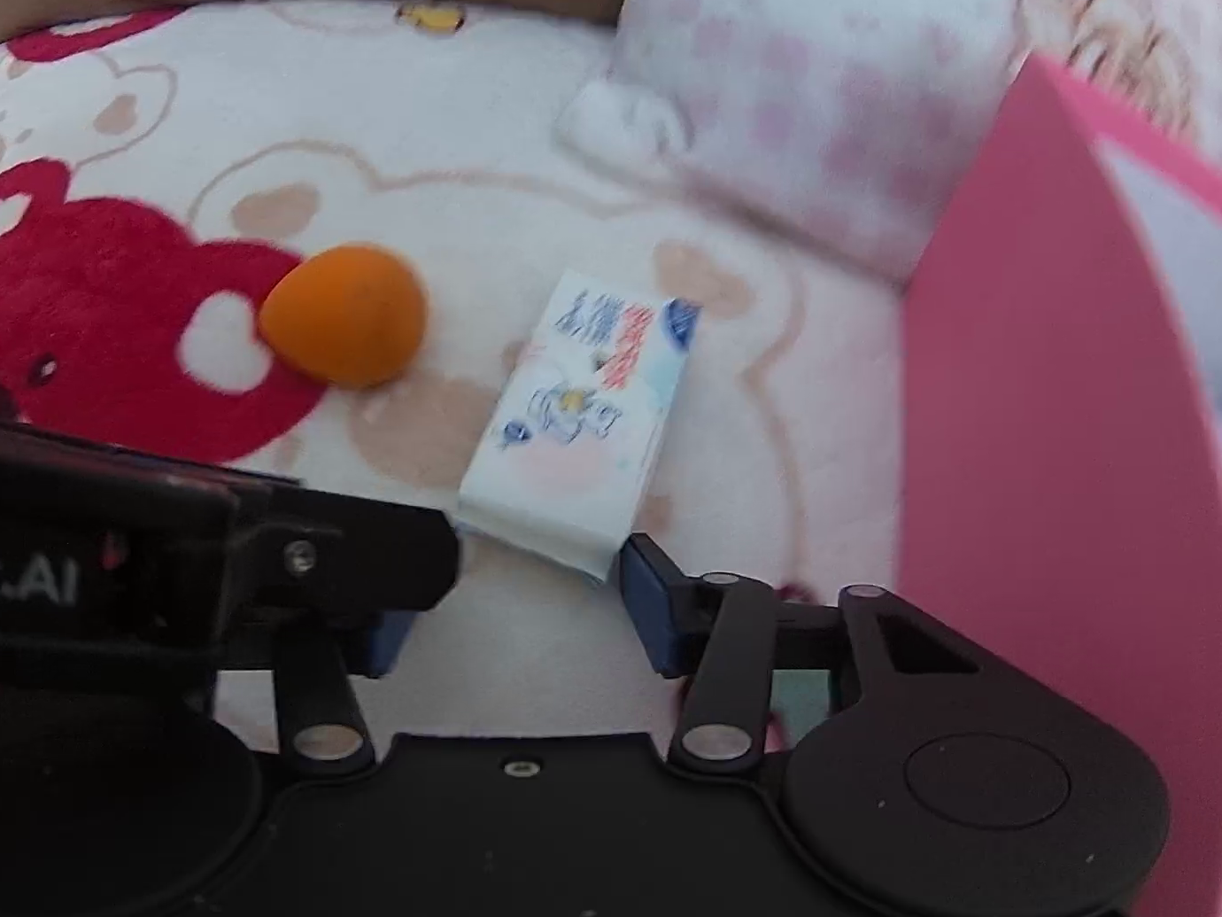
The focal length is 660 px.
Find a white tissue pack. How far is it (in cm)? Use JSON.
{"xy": [580, 411], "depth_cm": 16.6}
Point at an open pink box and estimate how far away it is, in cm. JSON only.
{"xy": [1058, 500], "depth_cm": 9.0}
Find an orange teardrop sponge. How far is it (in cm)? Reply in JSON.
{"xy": [350, 327], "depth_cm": 17.0}
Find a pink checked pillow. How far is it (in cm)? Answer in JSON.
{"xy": [881, 12], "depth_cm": 17.0}
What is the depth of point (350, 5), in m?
0.305
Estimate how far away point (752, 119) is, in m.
0.201
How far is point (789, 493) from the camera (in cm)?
17.1
